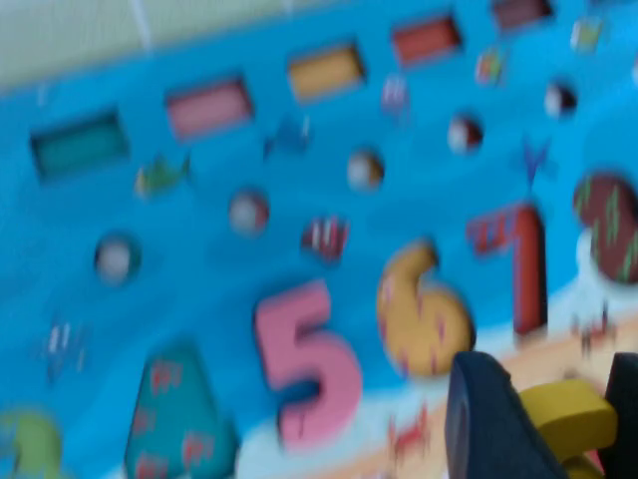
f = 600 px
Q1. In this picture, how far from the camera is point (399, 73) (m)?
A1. 0.201 m

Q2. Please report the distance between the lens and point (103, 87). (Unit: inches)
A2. 7.0 in

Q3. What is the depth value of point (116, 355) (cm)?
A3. 16.3 cm

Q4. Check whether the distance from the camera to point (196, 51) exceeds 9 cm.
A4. Yes

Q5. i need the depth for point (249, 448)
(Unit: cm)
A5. 16.6 cm

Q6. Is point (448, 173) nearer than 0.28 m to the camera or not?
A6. Yes

